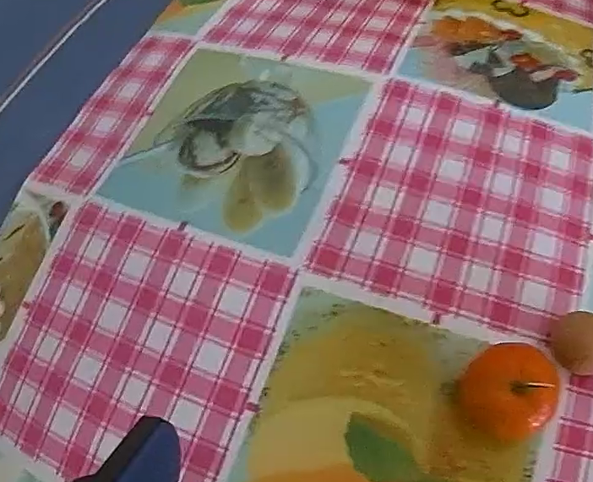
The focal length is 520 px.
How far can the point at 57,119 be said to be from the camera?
295 mm

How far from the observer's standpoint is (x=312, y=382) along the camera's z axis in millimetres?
203

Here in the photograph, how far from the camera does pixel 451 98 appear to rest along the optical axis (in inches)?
10.49

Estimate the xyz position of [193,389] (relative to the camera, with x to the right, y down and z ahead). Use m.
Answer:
(-0.044, 0.060, 0.207)

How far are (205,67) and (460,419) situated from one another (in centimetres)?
23.8

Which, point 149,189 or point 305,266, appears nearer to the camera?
point 305,266

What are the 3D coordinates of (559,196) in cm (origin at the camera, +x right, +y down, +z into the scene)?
(12.9, -2.3, 23.2)

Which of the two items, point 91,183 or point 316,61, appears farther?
point 316,61

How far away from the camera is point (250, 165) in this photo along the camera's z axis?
0.260 metres

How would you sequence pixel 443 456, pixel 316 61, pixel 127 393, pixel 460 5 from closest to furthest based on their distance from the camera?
pixel 443 456 → pixel 127 393 → pixel 316 61 → pixel 460 5

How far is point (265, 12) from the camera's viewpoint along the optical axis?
1.058 ft

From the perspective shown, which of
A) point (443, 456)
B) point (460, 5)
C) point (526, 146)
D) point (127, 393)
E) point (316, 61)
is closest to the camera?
point (443, 456)

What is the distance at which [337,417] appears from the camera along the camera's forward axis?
0.640 feet

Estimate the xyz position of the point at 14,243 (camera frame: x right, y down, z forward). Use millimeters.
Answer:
(-154, 0, 252)

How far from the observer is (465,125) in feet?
0.844

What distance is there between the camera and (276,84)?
0.929ft

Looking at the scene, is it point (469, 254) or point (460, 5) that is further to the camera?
point (460, 5)

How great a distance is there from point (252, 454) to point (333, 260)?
0.090 m

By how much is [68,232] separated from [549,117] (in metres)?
0.264

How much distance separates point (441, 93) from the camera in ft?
0.883

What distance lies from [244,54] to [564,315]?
0.229m

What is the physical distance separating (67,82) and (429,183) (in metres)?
0.244

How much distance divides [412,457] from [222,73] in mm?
228
